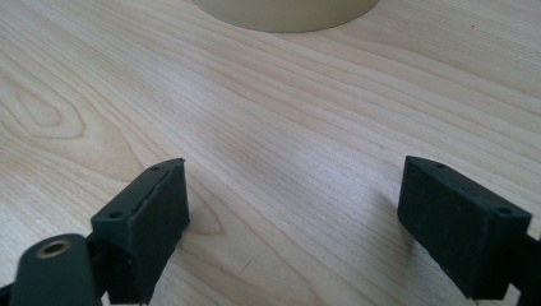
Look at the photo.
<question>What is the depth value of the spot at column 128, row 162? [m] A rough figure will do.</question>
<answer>About 0.11 metres</answer>
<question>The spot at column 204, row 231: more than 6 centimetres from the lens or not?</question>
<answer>Yes</answer>
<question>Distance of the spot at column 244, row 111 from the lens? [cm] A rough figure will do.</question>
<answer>About 12 centimetres</answer>
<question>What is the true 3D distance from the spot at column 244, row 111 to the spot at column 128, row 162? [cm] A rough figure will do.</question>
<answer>About 5 centimetres</answer>
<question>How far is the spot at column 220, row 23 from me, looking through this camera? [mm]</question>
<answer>About 154 millimetres</answer>
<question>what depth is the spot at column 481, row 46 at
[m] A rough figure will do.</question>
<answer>About 0.14 metres</answer>
